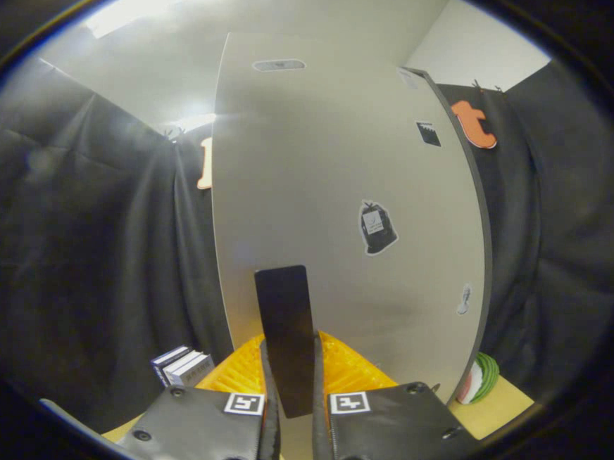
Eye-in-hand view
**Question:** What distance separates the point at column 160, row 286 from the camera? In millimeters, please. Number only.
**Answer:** 730

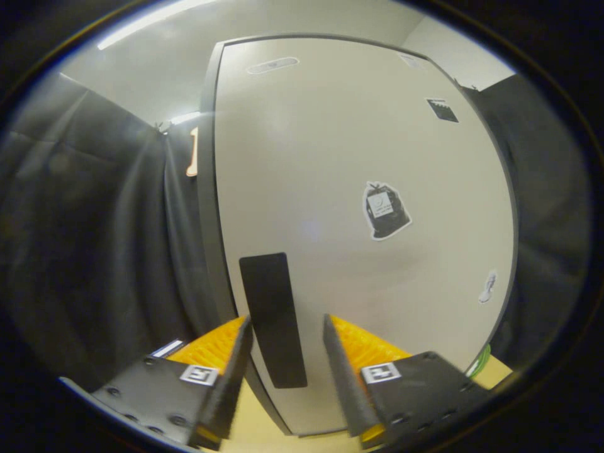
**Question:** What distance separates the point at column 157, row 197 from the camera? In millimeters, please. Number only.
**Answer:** 719

